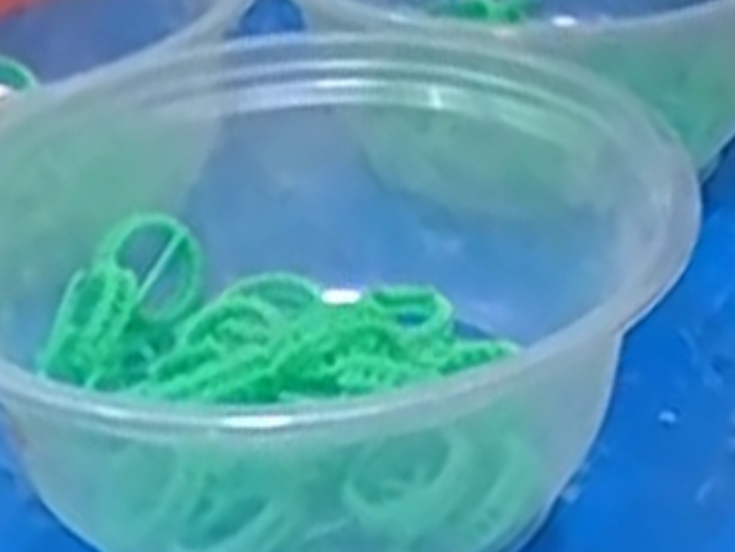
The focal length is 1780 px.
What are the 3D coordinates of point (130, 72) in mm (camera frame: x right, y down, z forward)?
(-47, -40, 355)

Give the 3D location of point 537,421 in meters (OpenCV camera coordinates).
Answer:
(0.029, 0.025, 0.308)

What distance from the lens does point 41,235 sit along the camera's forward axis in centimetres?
35.0

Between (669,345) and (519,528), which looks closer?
(519,528)

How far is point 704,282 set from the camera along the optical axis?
1.271ft

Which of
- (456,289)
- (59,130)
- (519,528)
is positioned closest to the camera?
(519,528)

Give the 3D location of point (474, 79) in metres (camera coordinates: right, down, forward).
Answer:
(0.022, -0.040, 0.356)

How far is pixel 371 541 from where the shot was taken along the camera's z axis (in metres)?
0.300

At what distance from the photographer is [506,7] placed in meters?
0.458

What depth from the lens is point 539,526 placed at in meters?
0.319

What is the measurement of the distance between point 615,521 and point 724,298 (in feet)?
0.260

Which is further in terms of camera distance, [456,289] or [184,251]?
[456,289]

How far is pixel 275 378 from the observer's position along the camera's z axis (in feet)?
1.054

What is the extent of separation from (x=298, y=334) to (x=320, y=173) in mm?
117

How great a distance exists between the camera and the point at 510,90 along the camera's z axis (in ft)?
1.151

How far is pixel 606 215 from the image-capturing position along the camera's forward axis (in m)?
0.330

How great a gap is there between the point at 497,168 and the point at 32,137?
0.305 ft

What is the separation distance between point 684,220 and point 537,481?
0.053 meters

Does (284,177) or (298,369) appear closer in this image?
(298,369)

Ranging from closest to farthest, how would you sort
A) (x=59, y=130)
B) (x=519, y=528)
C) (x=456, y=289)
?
(x=519, y=528), (x=59, y=130), (x=456, y=289)

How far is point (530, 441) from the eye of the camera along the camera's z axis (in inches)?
12.16

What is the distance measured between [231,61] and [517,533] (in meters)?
0.116

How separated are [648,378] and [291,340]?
7.9 cm
